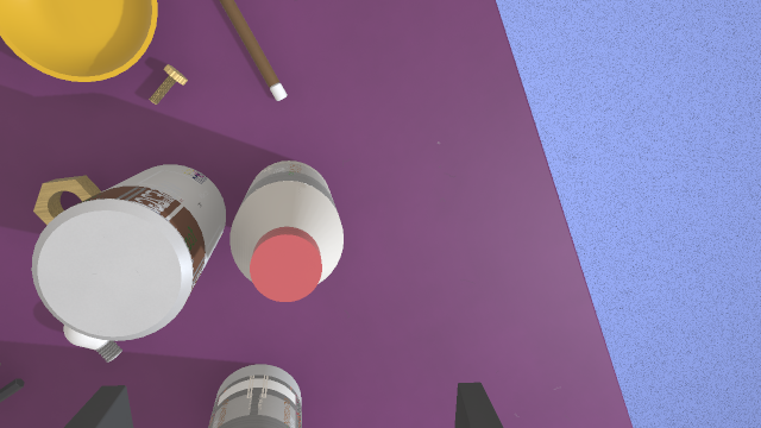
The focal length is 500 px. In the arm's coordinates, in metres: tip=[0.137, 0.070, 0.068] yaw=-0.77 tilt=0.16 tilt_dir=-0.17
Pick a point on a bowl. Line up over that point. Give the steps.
Bowl: pixel (79, 35)
Going straight down, the gripper lands at: (295, 283)
Gap right in the picture ≈ -0.123 m
Gap up in the picture ≈ 0.112 m
Picture right, in the arm's axes = (cos(yaw), sin(yaw)) = (cos(-0.77), sin(-0.77)) = (0.718, -0.696)
Picture up, in the arm's axes = (-sin(yaw), cos(yaw)) = (0.696, 0.718)
Move = gap right · picture right + gap up · picture up = -0.123 · (0.718, -0.696) + 0.112 · (0.696, 0.718) = (-0.010, 0.166) m
Goal = tip + move = (0.137, 0.070) + (-0.010, 0.166) = (0.127, 0.236) m
Distance to move = √((-0.010)² + 0.166²) = 0.166 m
Already lined up (within 0.02 m)? 0.166 ≥ 0.02, so no
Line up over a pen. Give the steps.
Pen: pixel (253, 49)
Going straight down, the gripper lands at: (295, 283)
Gap right in the picture ≈ -0.022 m
Gap up in the picture ≈ 0.106 m
Picture right, in the arm's axes = (cos(yaw), sin(yaw)) = (cos(-0.77), sin(-0.77)) = (0.718, -0.696)
Picture up, in the arm's axes = (-sin(yaw), cos(yaw)) = (0.696, 0.718)
Move = gap right · picture right + gap up · picture up = -0.022 · (0.718, -0.696) + 0.106 · (0.696, 0.718) = (0.058, 0.091) m
Goal = tip + move = (0.137, 0.070) + (0.058, 0.091) = (0.195, 0.161) m
Distance to move = √(0.058² + 0.091²) = 0.108 m
Already lined up (within 0.02 m)? 0.108 ≥ 0.02, so no
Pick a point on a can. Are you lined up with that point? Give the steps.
Can: pixel (130, 253)
Going straight down, the gripper lands at: (295, 283)
Gap right in the picture ≈ -0.070 m
Gap up in the picture ≈ 0.010 m
Picture right, in the arm's axes = (cos(yaw), sin(yaw)) = (cos(-0.77), sin(-0.77)) = (0.718, -0.696)
Picture up, in the arm's axes = (-sin(yaw), cos(yaw)) = (0.696, 0.718)
Move = gap right · picture right + gap up · picture up = -0.070 · (0.718, -0.696) + 0.010 · (0.696, 0.718) = (-0.043, 0.056) m
Goal = tip + move = (0.137, 0.070) + (-0.043, 0.056) = (0.094, 0.126) m
Distance to move = √((-0.043)² + 0.056²) = 0.071 m
Lined up (within 0.02 m)? 0.071 ≥ 0.02, so no
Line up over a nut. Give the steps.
Nut: pixel (54, 194)
Going straight down, the gripper lands at: (295, 283)
Gap right in the picture ≈ -0.145 m
Gap up in the picture ≈ 0.018 m
Picture right, in the arm's axes = (cos(yaw), sin(yaw)) = (cos(-0.77), sin(-0.77)) = (0.718, -0.696)
Picture up, in the arm's axes = (-sin(yaw), cos(yaw)) = (0.696, 0.718)
Move = gap right · picture right + gap up · picture up = -0.145 · (0.718, -0.696) + 0.018 · (0.696, 0.718) = (-0.092, 0.114) m
Goal = tip + move = (0.137, 0.070) + (-0.092, 0.114) = (0.045, 0.184) m
Distance to move = √((-0.092)² + 0.114²) = 0.146 m
Already lined up (within 0.02 m)? 0.146 ≥ 0.02, so no
